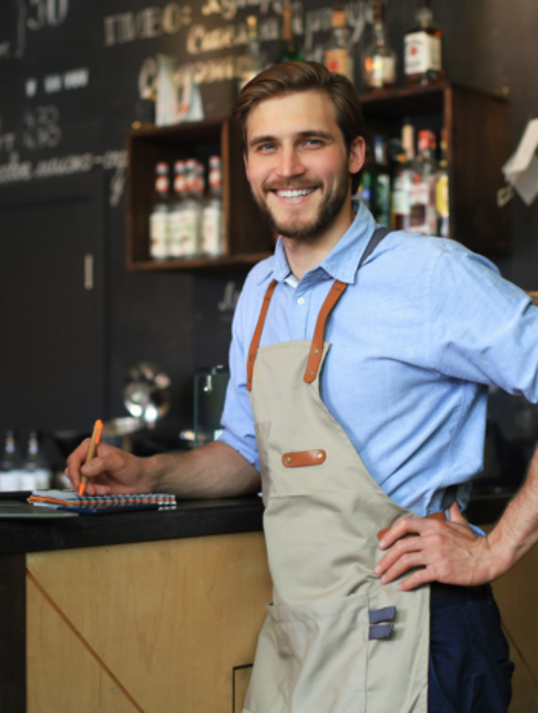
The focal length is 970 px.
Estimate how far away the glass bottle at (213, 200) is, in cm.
317.4
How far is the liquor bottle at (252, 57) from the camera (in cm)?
337.5
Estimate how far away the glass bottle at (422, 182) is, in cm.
269.5
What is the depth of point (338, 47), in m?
2.883
